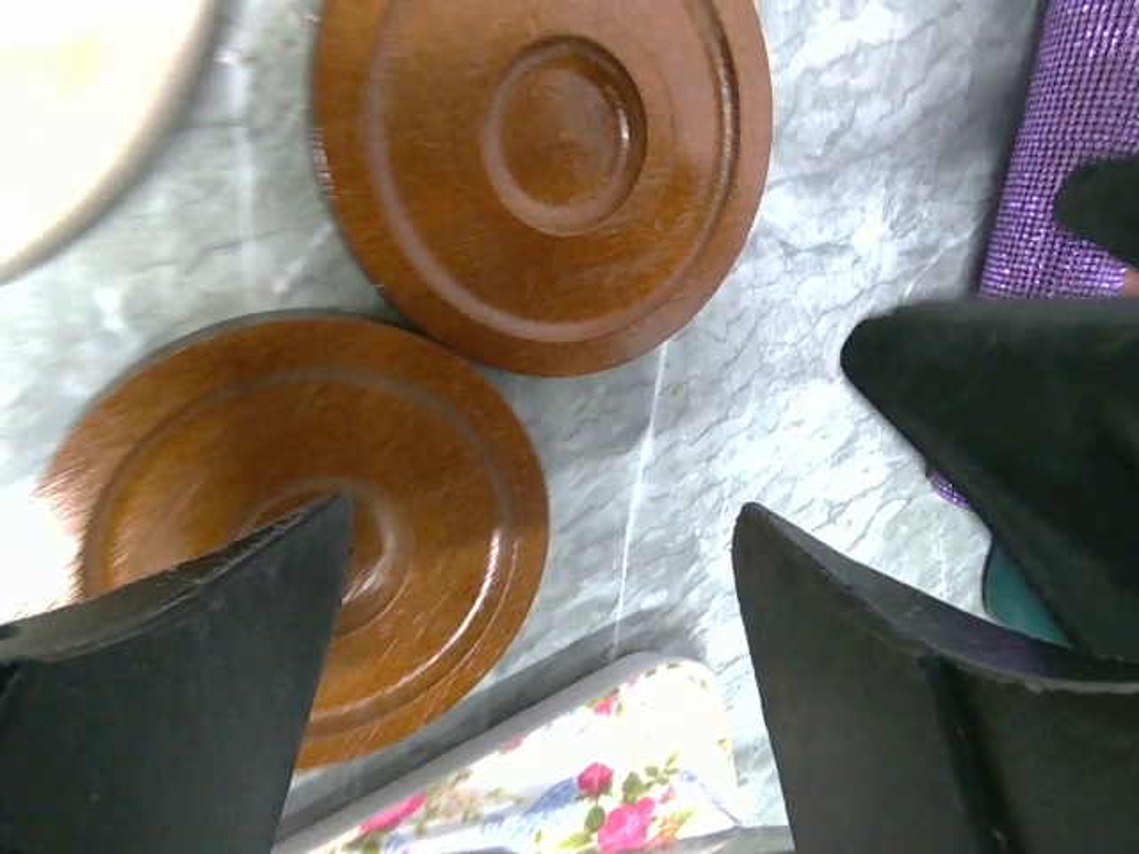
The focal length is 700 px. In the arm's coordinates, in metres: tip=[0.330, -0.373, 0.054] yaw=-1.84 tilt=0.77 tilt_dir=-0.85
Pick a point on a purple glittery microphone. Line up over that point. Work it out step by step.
Purple glittery microphone: at (1081, 111)
Spot straight below the gripper: (497, 481)
Offset right in the image ≈ 0.174 m
Offset up in the image ≈ 0.095 m
Image right, in the arm's axes = (cos(yaw), sin(yaw)) = (cos(-1.84), sin(-1.84)) = (-0.266, -0.964)
Image up, in the arm's axes = (-sin(yaw), cos(yaw)) = (0.964, -0.266)
Move = offset right × image right + offset up × image up = 0.174 × (-0.266, -0.964) + 0.095 × (0.964, -0.266) = (0.045, -0.193) m
Goal = tip + move = (0.330, -0.373) + (0.045, -0.193) = (0.375, -0.566) m
Distance to move = √(0.045² + (-0.193)²) = 0.198 m
Lined up to begin with (within 0.02 m)? 0.198 ≥ 0.02, so no
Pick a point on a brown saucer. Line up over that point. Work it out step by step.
Brown saucer: at (543, 168)
Spot straight below the gripper: (497, 481)
Offset right in the image ≈ 0.012 m
Offset up in the image ≈ 0.073 m
Image right, in the arm's axes = (cos(yaw), sin(yaw)) = (cos(-1.84), sin(-1.84)) = (-0.266, -0.964)
Image up, in the arm's axes = (-sin(yaw), cos(yaw)) = (0.964, -0.266)
Move = offset right × image right + offset up × image up = 0.012 × (-0.266, -0.964) + 0.073 × (0.964, -0.266) = (0.067, -0.031) m
Goal = tip + move = (0.330, -0.373) + (0.067, -0.031) = (0.397, -0.404) m
Distance to move = √(0.067² + (-0.031)²) = 0.074 m
Lined up to begin with (within 0.02 m)? 0.074 ≥ 0.02, so no
